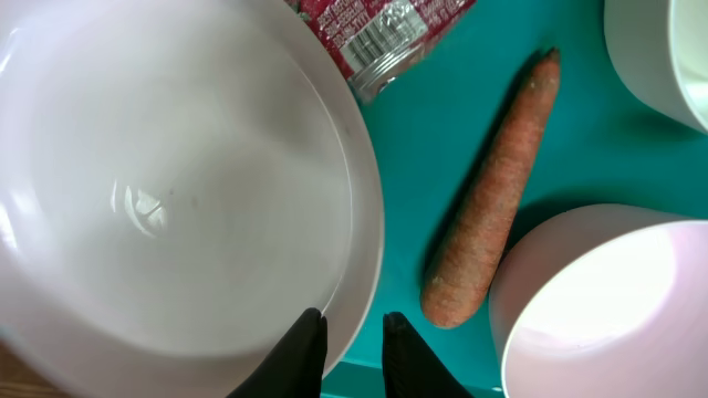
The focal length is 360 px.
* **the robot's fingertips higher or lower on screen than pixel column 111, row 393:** higher
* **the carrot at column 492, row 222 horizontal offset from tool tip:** right by 2.3 inches
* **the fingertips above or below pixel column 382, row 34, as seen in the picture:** below
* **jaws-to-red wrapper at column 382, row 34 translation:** right by 0.4 inches, up by 2.7 inches, forward by 3.1 inches
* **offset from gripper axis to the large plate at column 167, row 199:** left by 3.4 inches, up by 0.0 inches
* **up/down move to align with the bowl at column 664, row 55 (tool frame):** up by 2.5 inches
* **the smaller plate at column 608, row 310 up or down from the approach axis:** down
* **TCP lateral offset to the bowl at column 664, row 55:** right by 3.8 inches
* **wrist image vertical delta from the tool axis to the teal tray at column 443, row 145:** up by 0.9 inches
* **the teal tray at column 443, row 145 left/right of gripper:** right
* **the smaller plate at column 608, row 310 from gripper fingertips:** 6.9 inches
